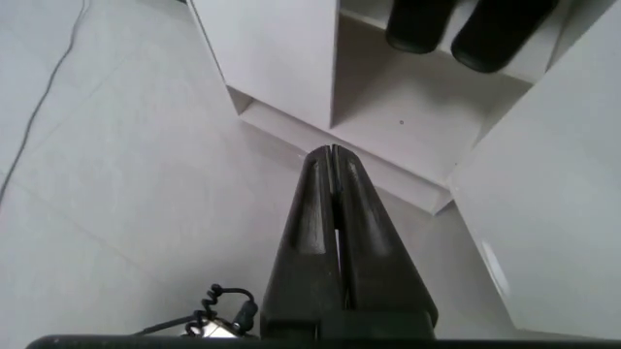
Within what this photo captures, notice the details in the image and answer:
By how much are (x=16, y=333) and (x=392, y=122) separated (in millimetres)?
991

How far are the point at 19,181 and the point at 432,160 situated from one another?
1.07 m

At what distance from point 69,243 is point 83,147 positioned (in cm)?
26.5

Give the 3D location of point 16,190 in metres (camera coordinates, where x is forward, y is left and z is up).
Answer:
(0.865, 0.795, -0.051)

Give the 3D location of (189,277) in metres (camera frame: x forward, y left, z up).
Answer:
(0.740, 0.275, -0.248)

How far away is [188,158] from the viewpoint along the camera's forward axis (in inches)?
32.97

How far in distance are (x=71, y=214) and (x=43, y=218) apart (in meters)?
0.08

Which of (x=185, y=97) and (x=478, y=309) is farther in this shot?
(x=185, y=97)

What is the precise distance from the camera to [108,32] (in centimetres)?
105.4

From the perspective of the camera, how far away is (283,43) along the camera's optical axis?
0.55 metres

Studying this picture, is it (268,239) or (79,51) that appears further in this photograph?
(79,51)

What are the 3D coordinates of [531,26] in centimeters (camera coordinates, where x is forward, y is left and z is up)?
(39.5, -28.3, 18.4)

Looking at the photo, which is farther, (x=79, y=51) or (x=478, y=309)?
(x=79, y=51)

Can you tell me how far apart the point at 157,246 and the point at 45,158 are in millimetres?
451

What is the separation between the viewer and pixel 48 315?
29.22 inches

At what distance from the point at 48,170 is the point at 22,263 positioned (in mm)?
249

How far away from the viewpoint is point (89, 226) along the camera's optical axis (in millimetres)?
805

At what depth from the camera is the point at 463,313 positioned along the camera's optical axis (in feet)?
2.16

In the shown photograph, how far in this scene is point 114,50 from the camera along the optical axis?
1.02 metres

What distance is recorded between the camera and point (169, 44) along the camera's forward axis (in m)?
1.00

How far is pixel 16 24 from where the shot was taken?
1109 mm
